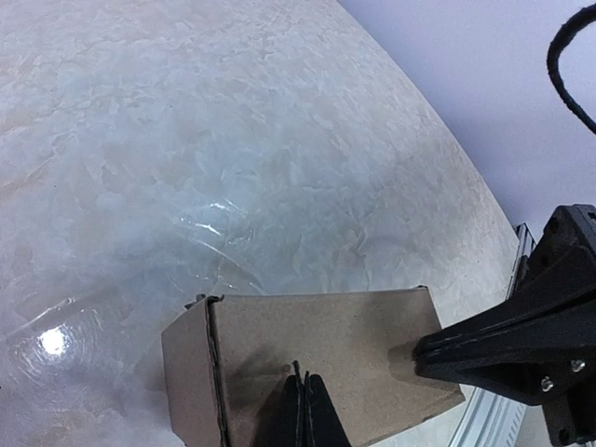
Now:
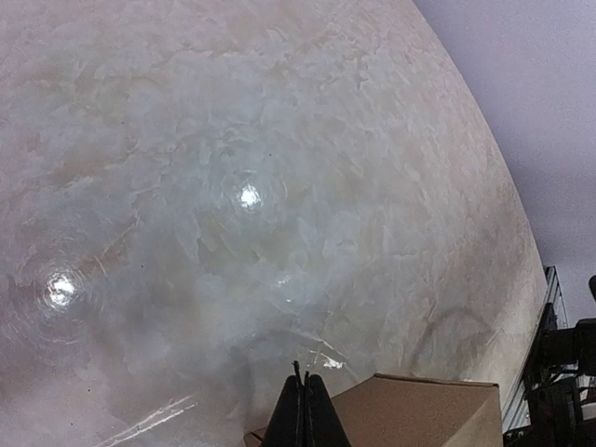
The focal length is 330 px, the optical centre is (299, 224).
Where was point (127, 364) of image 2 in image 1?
[33, 265]
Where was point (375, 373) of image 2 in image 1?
[294, 298]
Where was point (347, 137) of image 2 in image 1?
[249, 93]
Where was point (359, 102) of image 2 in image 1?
[263, 69]
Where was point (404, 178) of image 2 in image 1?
[314, 125]
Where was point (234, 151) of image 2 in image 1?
[138, 104]
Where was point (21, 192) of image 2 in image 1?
out of view
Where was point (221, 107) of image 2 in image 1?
[130, 76]
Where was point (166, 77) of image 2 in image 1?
[87, 60]
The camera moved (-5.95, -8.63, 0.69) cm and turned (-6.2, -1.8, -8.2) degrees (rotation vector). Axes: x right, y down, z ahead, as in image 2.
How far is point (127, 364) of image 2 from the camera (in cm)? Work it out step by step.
Same point in image 1: (33, 265)
Lens distortion: too large to triangulate
Depth by eye ≈ 14.3 cm
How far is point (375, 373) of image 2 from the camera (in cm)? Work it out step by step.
Same point in image 1: (294, 298)
Lens distortion: too large to triangulate
Depth by eye ≈ 22.7 cm
